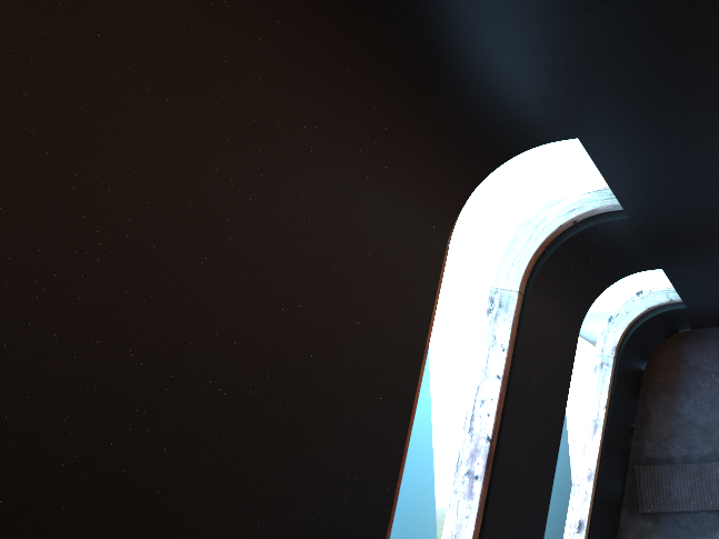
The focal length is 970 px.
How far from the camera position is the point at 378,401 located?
4030 millimetres

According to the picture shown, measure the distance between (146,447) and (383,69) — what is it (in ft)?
4.80

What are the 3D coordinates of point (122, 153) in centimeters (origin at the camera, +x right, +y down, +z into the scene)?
(-58, -28, 241)

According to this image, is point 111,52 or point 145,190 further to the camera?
point 145,190

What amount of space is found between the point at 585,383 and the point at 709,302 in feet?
18.1

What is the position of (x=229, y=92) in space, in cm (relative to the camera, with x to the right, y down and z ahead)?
(-37, -50, 276)

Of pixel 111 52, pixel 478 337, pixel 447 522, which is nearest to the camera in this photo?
pixel 111 52

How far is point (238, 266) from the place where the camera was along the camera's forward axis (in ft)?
9.66

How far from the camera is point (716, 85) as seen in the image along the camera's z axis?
148 inches

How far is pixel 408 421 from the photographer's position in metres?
4.36

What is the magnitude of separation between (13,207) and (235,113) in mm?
831

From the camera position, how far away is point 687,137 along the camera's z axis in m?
4.32

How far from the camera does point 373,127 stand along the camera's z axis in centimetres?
351

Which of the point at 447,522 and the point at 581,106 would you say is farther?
the point at 447,522

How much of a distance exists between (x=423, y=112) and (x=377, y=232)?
50 centimetres

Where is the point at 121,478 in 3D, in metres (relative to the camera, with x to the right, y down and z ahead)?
(-0.61, 0.53, 2.62)

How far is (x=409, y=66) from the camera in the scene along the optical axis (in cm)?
337

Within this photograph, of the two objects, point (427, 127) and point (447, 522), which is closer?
point (427, 127)

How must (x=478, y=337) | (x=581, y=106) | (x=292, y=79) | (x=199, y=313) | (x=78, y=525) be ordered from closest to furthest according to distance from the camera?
(x=78, y=525)
(x=199, y=313)
(x=292, y=79)
(x=581, y=106)
(x=478, y=337)

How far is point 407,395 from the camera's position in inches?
169

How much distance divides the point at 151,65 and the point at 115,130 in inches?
8.0

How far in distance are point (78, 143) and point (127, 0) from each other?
14.5 inches

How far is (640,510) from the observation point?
989 centimetres
